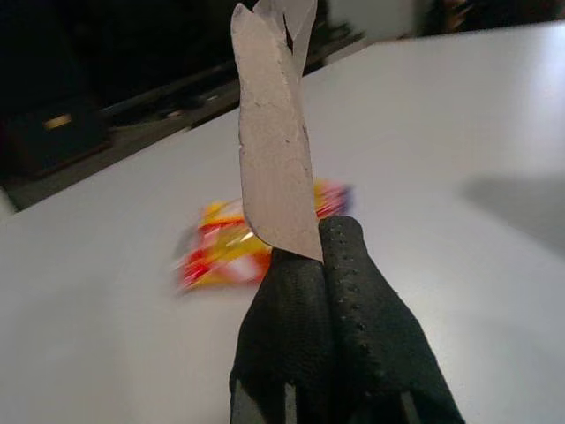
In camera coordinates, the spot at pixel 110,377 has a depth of 18.6 cm.
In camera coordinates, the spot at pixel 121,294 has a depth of 24.6 cm.
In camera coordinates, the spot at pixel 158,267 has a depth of 26.4 cm.
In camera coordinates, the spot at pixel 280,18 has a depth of 12.6 cm.
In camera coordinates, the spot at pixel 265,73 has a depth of 9.8 cm.
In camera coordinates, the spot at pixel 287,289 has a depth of 6.7 cm.
